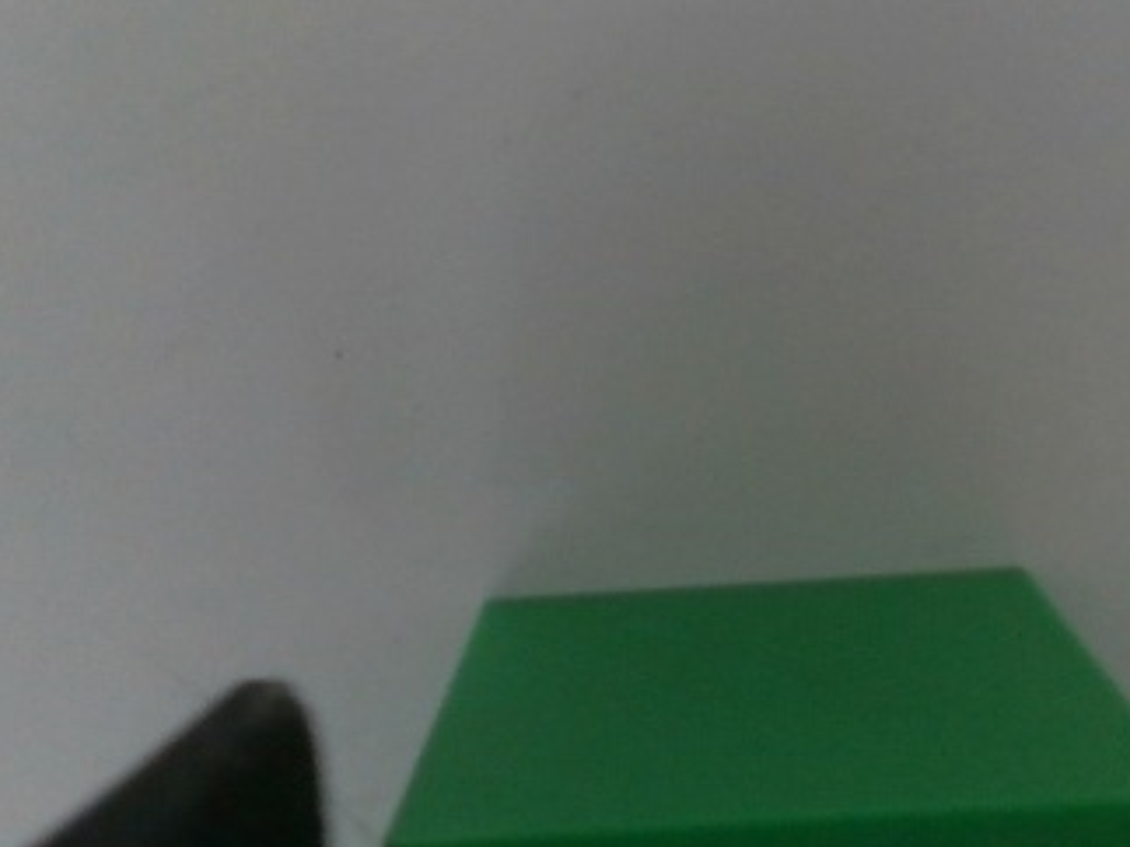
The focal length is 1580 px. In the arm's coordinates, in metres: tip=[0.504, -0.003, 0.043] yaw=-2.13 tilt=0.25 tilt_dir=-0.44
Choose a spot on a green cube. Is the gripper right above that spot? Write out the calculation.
Green cube: pixel (806, 796)
Where the gripper would land: (775, 799)
Offset right in the picture ≈ 0.002 m
Offset up in the picture ≈ 0.005 m
Picture right, in the arm's axes = (cos(yaw), sin(yaw)) = (cos(-2.13), sin(-2.13)) = (-0.531, -0.848)
Picture up, in the arm's axes = (-sin(yaw), cos(yaw)) = (0.848, -0.531)
Move = offset right × picture right + offset up × picture up = 0.002 × (-0.531, -0.848) + 0.005 × (0.848, -0.531) = (0.003, -0.004) m
New position = tip + move = (0.504, -0.003) + (0.003, -0.004) = (0.507, -0.007) m
Distance to move = √(0.003² + (-0.004)²) = 0.005 m
Lined up (within 0.02 m)? 0.005 < 0.02, so yes
